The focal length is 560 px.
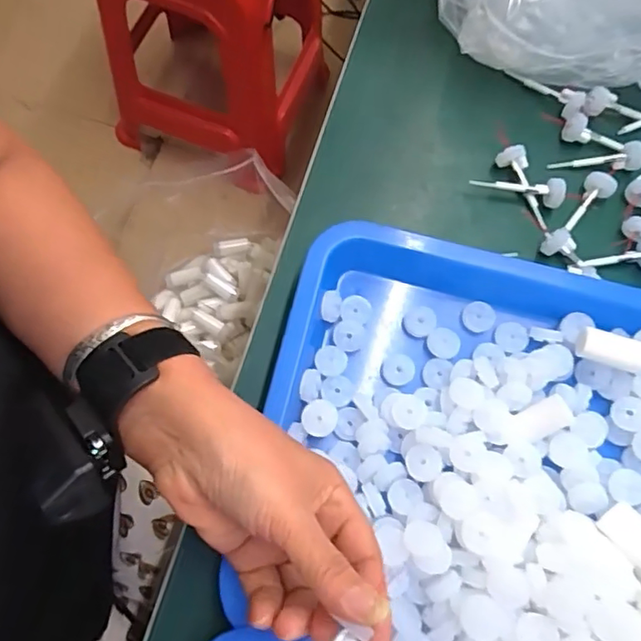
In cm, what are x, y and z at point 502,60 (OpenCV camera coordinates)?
(13.9, -20.0, 44.2)

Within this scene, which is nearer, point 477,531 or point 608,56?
point 477,531

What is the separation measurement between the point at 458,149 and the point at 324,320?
0.616 ft

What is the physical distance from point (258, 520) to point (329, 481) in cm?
4.5

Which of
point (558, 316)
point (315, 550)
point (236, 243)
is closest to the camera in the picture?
point (315, 550)

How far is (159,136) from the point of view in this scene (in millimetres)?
1219

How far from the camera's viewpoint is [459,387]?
0.36 m

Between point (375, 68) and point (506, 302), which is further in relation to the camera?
point (375, 68)

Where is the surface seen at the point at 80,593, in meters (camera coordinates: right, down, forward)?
(-0.177, 0.201, 0.401)

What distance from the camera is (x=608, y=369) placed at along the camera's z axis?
0.37 m

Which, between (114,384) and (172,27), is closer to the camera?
(114,384)

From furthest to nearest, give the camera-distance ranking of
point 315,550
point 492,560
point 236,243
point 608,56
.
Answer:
point 236,243
point 608,56
point 492,560
point 315,550

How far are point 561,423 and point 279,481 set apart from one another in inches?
7.62

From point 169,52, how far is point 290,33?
0.993 feet

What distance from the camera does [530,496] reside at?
0.33 metres

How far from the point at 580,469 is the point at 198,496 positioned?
0.754ft

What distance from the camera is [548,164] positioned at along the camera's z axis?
43.9 centimetres

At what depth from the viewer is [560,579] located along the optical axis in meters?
0.30

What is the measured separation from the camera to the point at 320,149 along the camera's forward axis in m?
0.43

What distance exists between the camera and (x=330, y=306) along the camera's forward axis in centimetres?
37.3

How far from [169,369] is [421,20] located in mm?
358

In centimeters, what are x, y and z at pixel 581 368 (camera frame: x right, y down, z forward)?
(16.9, 3.1, 37.8)

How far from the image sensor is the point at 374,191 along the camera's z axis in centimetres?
43.3
